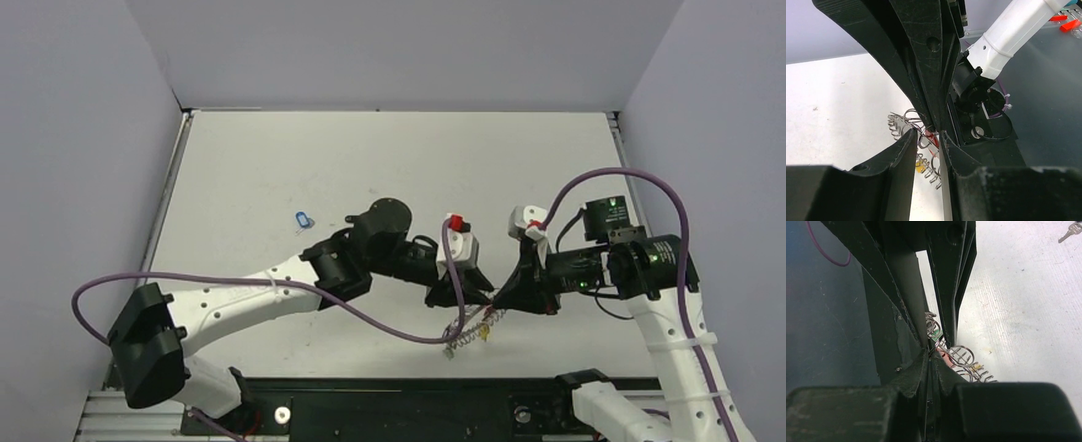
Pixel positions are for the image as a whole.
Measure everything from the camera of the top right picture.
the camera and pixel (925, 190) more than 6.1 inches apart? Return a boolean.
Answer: True
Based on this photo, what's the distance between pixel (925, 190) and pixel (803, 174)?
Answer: 14.3 inches
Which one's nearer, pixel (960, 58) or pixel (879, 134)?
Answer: Pixel (960, 58)
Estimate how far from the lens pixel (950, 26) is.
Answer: 4.8 inches
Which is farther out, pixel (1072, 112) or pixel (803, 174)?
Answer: Pixel (1072, 112)
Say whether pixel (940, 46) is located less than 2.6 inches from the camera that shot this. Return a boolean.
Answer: False
